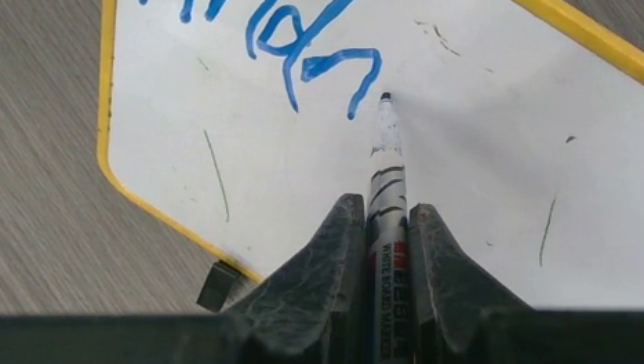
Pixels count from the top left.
which nearer point column 483, row 241 vs point column 446, row 25 = point column 446, row 25
point column 115, row 208 depth (from camera) = 338 millimetres
camera range to point column 334, row 178 = 234 millimetres
point column 492, row 35-point column 437, row 246 closer to camera = point column 437, row 246
